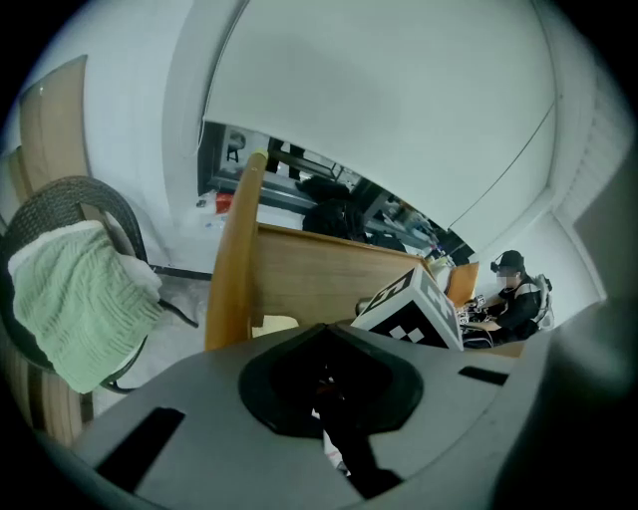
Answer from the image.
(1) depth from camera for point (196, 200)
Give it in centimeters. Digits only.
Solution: 54.2
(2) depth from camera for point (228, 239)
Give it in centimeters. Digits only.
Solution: 10.1
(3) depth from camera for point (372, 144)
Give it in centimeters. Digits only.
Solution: 50.4
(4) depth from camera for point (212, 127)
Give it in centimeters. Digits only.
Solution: 41.9
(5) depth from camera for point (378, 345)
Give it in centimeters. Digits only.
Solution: 6.8
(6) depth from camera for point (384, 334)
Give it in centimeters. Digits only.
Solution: 8.8
